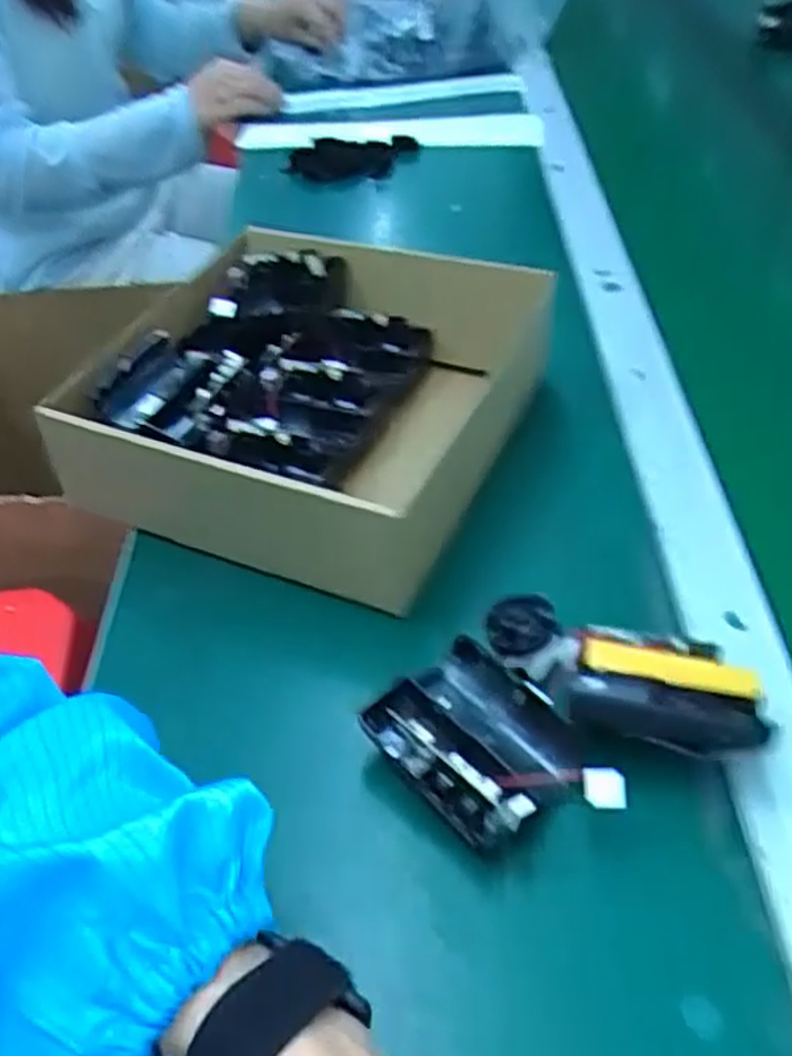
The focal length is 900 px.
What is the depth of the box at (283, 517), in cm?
55.4
